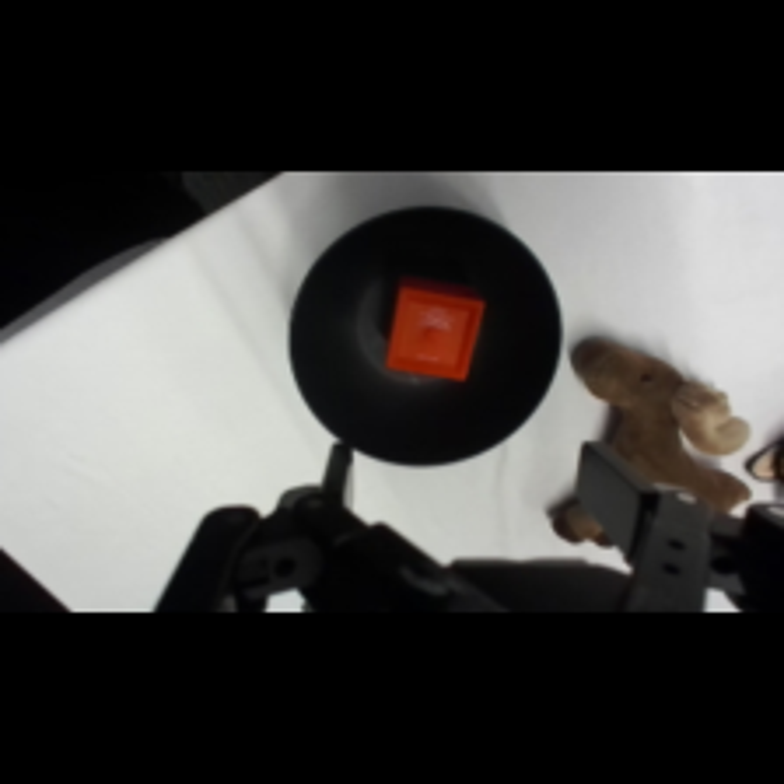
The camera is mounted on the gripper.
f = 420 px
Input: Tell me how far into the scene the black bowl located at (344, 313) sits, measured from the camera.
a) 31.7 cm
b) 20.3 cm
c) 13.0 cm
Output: a)
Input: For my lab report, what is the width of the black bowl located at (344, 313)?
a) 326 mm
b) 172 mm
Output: b)
